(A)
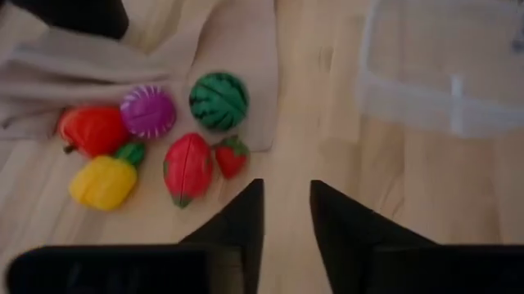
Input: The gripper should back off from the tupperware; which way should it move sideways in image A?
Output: Left.
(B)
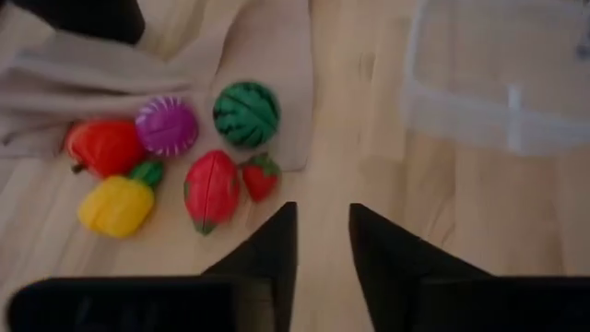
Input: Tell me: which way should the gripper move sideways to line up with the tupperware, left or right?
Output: Right.
